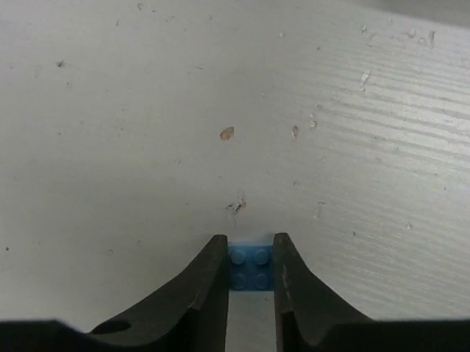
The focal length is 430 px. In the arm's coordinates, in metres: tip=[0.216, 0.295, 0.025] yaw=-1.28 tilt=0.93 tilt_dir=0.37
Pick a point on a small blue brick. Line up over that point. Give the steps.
Small blue brick: pixel (249, 260)
Where the gripper would land: (252, 243)
Error right in the picture ≈ 0.001 m
Error up in the picture ≈ -0.004 m
Picture right, in the arm's axes = (cos(yaw), sin(yaw)) = (cos(-1.28), sin(-1.28)) = (0.287, -0.958)
Picture up, in the arm's axes = (-sin(yaw), cos(yaw)) = (0.958, 0.287)
Move = error right × picture right + error up × picture up = 0.001 × (0.287, -0.958) + (-0.004) × (0.958, 0.287) = (-0.004, -0.002) m
Goal = tip + move = (0.216, 0.295) + (-0.004, -0.002) = (0.212, 0.293) m
Distance to move = √((-0.004)² + (-0.002)²) = 0.004 m
Lined up before the move (within 0.02 m)? 0.004 < 0.02, so yes
